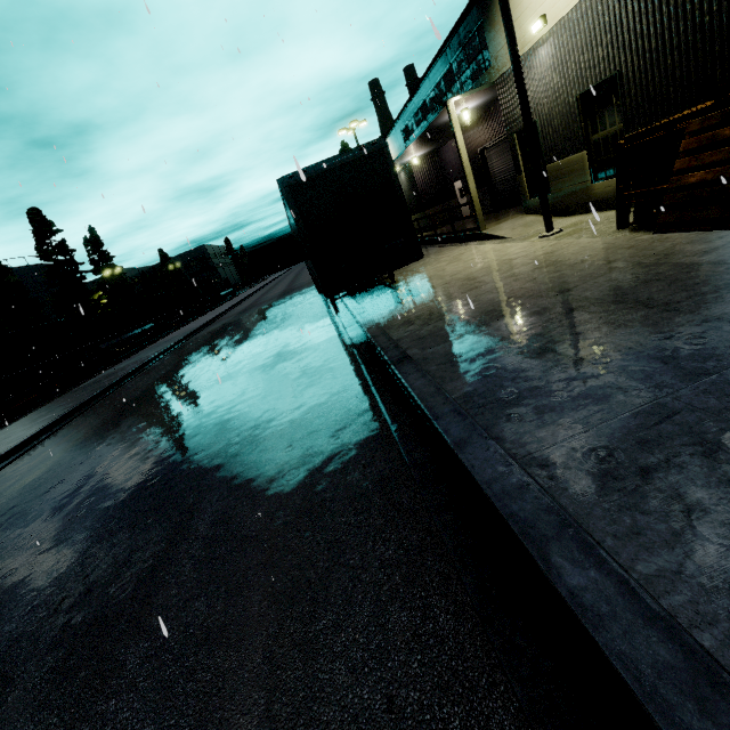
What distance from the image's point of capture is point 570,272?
6375mm

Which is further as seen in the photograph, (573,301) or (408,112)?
(408,112)

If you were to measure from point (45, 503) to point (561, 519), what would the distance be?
832 cm

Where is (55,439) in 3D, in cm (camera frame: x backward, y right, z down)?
(-1146, -972, 235)

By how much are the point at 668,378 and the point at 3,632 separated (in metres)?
6.57

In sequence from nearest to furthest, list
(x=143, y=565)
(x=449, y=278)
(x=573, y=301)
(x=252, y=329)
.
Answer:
1. (x=143, y=565)
2. (x=573, y=301)
3. (x=449, y=278)
4. (x=252, y=329)

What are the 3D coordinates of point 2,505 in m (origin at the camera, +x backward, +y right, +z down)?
(-7.34, -7.28, 2.83)

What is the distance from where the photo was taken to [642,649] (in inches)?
58.1

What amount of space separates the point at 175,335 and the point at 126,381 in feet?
51.7

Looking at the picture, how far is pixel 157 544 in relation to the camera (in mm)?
4000

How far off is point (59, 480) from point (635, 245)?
38.8 ft

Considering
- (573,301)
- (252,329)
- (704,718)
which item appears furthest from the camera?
(252,329)

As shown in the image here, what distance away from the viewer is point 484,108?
17.7 metres

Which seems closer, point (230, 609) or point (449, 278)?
point (230, 609)

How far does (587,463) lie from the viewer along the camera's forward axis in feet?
8.07

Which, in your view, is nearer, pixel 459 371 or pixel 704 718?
pixel 704 718

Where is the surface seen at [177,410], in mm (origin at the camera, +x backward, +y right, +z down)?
(-9070, -4663, 1120)

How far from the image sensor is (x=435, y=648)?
2037 millimetres

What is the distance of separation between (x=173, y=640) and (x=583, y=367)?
4.17m

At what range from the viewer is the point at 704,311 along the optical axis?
11.9 ft

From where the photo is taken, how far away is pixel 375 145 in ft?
27.1

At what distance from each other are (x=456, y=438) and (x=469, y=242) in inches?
606

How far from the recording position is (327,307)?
15211 mm
